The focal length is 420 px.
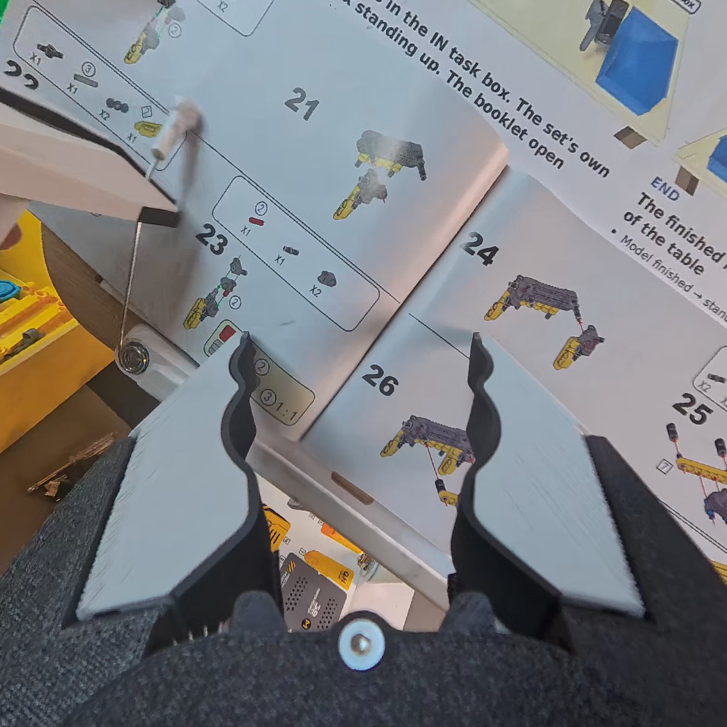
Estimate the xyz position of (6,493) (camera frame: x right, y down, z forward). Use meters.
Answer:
(-0.209, 0.077, 0.244)

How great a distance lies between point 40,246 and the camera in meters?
0.33

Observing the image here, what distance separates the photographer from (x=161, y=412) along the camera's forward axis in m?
0.10

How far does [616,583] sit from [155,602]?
2.66 inches

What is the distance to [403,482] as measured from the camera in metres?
0.16

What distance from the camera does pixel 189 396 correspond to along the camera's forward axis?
101 mm

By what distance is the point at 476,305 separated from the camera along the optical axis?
15.0 cm

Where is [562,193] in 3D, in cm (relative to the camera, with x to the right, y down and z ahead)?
(7.0, -5.9, 14.8)

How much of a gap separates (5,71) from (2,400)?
14.6cm

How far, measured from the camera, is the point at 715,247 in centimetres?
14.6

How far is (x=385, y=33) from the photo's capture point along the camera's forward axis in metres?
0.15

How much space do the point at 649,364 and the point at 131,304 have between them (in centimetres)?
19.2

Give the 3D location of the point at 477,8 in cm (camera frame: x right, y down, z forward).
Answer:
(3.9, -12.1, 14.6)

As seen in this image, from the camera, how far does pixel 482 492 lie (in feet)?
0.25

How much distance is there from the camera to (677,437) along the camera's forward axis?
0.479 ft
